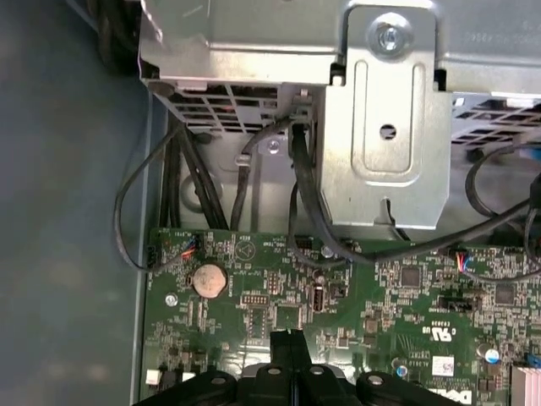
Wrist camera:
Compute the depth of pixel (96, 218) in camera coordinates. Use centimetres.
About 15.2 cm.
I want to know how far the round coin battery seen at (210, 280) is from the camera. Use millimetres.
I'd estimate 200 mm.
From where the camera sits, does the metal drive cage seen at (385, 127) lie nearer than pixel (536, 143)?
Yes.
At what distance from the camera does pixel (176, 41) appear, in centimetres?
Somewhere near 12.9 cm.
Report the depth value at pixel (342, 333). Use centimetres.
Roughly 20.4 cm.
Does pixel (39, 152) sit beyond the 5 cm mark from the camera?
Yes.
